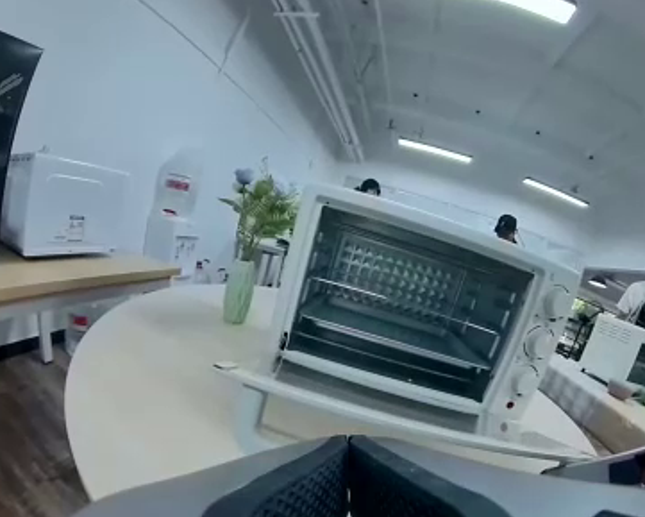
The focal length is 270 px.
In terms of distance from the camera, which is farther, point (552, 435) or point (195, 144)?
point (195, 144)

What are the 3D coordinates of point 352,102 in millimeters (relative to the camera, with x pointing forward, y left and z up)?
(4926, -527, 2990)

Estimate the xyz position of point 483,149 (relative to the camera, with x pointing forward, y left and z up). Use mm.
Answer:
(5141, -3351, 2454)

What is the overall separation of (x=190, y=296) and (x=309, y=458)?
699 mm

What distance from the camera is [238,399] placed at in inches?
12.61

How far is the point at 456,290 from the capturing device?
55.1cm

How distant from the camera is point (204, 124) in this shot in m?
2.35

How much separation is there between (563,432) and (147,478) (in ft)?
2.20

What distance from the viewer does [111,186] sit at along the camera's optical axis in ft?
2.37

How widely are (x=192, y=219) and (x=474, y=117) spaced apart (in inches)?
203.17

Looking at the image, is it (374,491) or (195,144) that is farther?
(195,144)

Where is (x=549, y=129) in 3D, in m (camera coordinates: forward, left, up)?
(3.801, -3.964, 2.515)

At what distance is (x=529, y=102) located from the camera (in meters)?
3.49

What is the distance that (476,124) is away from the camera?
4719 mm

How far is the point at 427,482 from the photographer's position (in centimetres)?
5.7

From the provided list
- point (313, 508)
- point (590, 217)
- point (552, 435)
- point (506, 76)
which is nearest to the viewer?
point (313, 508)

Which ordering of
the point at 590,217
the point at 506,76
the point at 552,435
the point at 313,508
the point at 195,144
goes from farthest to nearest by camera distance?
the point at 590,217 → the point at 506,76 → the point at 195,144 → the point at 552,435 → the point at 313,508

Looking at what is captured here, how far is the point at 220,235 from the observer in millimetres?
2975

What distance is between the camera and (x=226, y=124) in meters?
2.62

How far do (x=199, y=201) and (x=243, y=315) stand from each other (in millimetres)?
2353

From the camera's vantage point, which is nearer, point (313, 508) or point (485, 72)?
point (313, 508)

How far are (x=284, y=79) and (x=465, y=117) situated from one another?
3.48m

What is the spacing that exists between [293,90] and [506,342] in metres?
4.17
